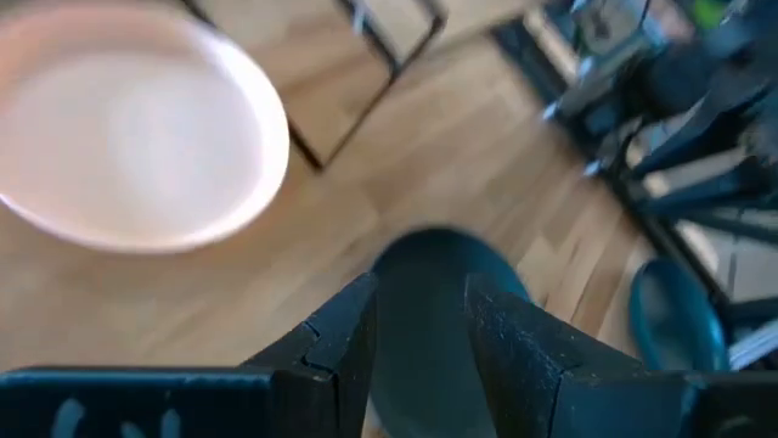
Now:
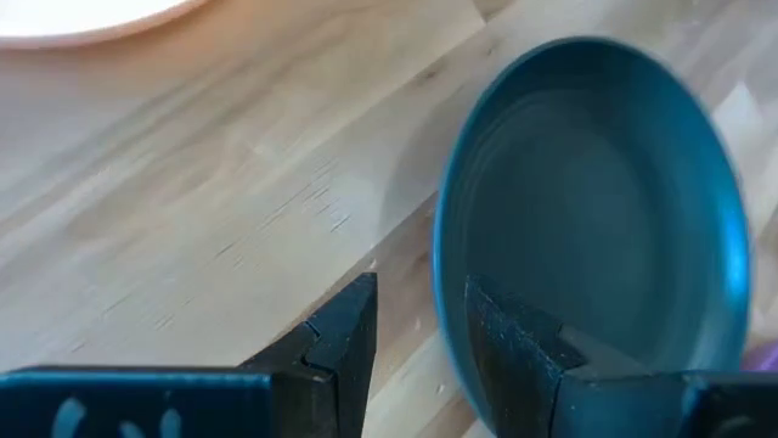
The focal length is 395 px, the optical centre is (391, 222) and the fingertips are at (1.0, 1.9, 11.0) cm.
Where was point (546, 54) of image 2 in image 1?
[409, 237]
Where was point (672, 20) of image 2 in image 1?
[489, 205]
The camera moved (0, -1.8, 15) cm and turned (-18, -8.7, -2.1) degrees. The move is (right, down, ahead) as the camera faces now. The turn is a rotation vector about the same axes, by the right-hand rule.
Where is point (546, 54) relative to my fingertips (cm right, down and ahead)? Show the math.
Match in image 1: (409, 237)
Lens distortion: small
Without the rotation = (409, 237) rotated by (18, 8.7, 2.1) degrees = (474, 111)
Parallax in x = 474 - 546 = -72 px
Pixels from centre = 474 - 391 = 83 px
Depth = (focal length * move right - pixels from centre * move ahead) / parallax = (395 * 0 - 83 * 15) / (-72) = (0 - 1245) / (-72) = -1245 / (-72) = 17.3 cm
Right of the camera = (x - centre x) * depth / focal length = (546 - 391) * 17.3 / 395 = 6.8 cm
Down from the camera = (y - centre y) * depth / focal length = (54 - 222) * 17.3 / 395 = -7.4 cm
Offset = (right, down, depth) - fingertips = (6.8, -7.4, 17.3) - (1.0, 1.9, 11.0) = (5.8, -9.3, 6.3) cm
If I closed now, would that point be between the fingertips? no
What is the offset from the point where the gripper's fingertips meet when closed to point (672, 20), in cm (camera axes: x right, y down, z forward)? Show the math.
Match in image 1: (489, 205)
Lens distortion: small
Without the rotation = (489, 205) rotated by (18, 8.7, 2.1) degrees = (568, 75)
Parallax in x = 568 - 672 = -104 px
Pixels from centre = 568 - 391 = 177 px
Depth = (focal length * move right - pixels from centre * move ahead) / parallax = (395 * 0 - 177 * 15) / (-104) = (0 - 2655) / (-104) = -2655 / (-104) = 25.5 cm
Right of the camera ≈ 18.4 cm
Down from the camera ≈ -13.2 cm
Offset = (right, down, depth) - fingertips = (18.4, -13.2, 25.5) - (1.0, 1.9, 11.0) = (17.4, -15.1, 14.5) cm
If I closed now, would that point be between the fingertips? no
